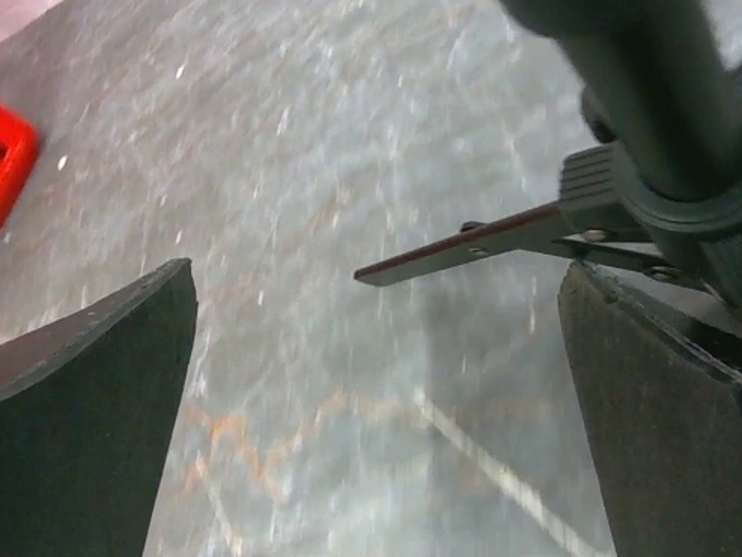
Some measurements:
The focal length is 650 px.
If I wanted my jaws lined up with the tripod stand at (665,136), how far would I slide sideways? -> I'd say 0.036 metres to the right.
